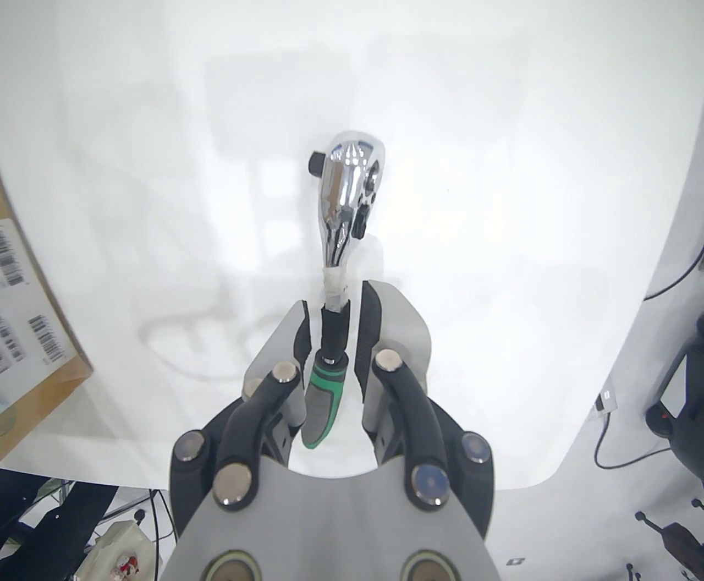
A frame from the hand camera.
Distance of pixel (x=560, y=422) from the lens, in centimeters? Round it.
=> 22 cm
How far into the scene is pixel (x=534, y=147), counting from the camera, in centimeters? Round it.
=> 13 cm
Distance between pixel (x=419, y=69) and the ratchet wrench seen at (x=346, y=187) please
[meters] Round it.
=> 0.07 m
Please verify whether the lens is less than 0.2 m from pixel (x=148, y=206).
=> yes
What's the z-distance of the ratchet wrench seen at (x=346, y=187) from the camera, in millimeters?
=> 106 mm
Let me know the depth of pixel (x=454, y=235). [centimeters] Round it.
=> 15 cm
